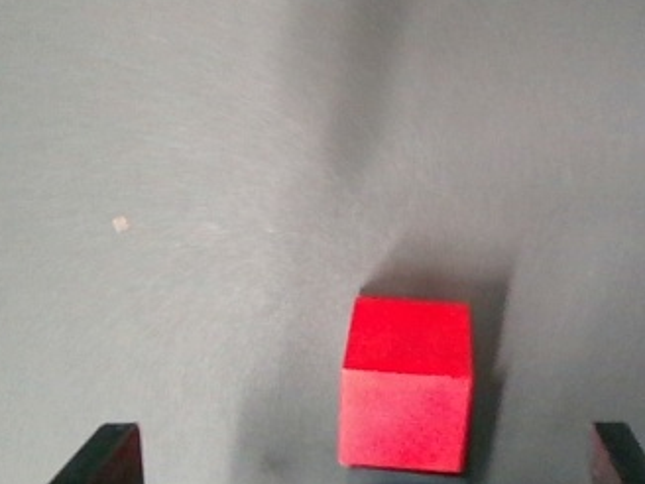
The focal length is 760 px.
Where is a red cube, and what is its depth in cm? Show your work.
Position in the image: (410, 357)
Edge pixels: (400, 470), (413, 301)
Span in pixels = √((413 − 400)² + (470 − 301)²) = 169 px
Actual span ≈ 4.6 cm
Distance from the camera = focal length × actual span / span in pixels = 760 × 4.6 / 169 = 20.7 cm
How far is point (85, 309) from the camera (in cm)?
23.5
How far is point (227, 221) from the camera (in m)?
0.222
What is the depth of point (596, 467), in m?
0.142
